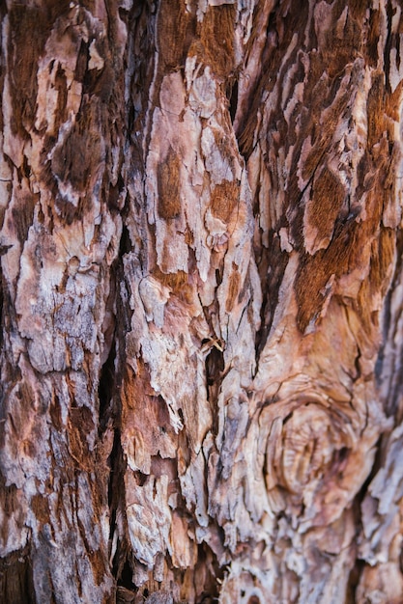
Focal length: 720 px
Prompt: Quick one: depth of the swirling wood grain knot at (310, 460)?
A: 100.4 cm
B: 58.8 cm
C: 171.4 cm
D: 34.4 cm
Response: B: 58.8 cm

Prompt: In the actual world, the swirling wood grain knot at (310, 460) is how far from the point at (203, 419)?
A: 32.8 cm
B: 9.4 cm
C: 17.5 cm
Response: B: 9.4 cm

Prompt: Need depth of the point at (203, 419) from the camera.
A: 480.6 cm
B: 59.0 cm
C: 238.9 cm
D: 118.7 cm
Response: B: 59.0 cm

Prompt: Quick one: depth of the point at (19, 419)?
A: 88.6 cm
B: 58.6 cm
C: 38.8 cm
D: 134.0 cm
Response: B: 58.6 cm

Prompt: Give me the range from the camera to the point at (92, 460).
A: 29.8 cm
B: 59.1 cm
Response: B: 59.1 cm

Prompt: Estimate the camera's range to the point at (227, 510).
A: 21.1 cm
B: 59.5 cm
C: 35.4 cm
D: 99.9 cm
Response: B: 59.5 cm

